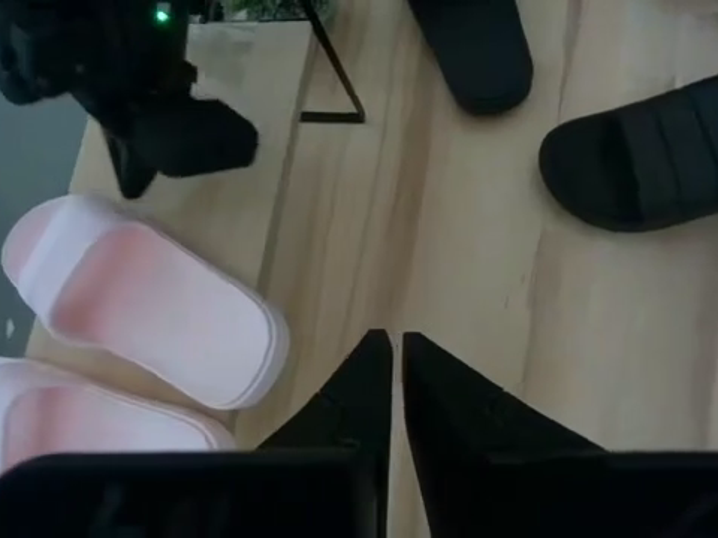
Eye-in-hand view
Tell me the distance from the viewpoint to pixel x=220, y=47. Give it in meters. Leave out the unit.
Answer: 0.383
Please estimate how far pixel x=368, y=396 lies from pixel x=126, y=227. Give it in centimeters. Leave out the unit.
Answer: 31.7
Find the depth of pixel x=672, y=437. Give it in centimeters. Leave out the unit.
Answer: 37.7
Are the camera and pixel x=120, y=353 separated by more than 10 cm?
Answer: Yes.
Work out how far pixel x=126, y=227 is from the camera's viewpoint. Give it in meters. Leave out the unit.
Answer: 0.339
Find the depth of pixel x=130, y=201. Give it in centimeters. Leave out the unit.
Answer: 37.8
